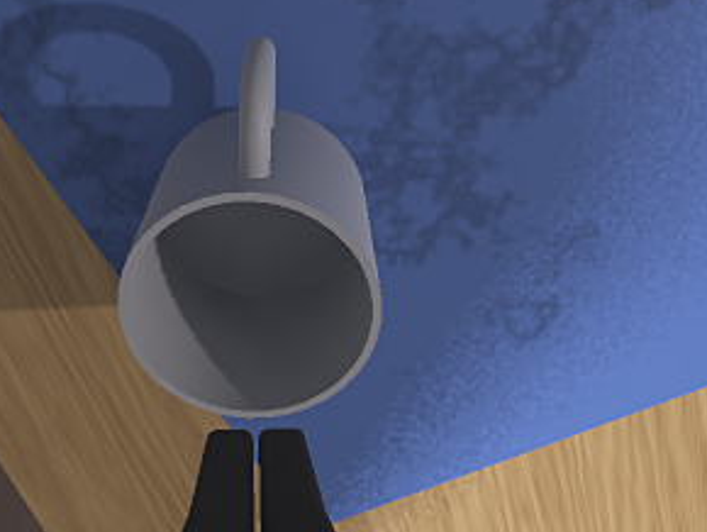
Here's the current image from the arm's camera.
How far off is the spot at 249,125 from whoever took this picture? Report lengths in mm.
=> roughly 244 millimetres
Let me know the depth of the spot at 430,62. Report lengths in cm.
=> roughly 31 centimetres
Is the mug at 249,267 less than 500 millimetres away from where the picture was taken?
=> yes
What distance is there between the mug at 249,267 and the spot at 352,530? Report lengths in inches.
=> roughly 7 inches
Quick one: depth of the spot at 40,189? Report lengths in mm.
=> roughly 327 millimetres
